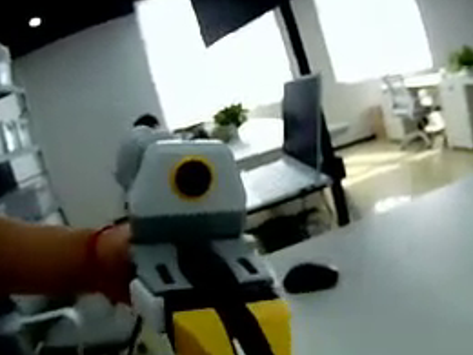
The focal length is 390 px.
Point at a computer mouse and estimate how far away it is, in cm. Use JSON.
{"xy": [308, 277], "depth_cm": 66.9}
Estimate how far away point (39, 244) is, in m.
0.335
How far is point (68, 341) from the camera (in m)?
1.362
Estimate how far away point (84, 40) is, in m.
4.009
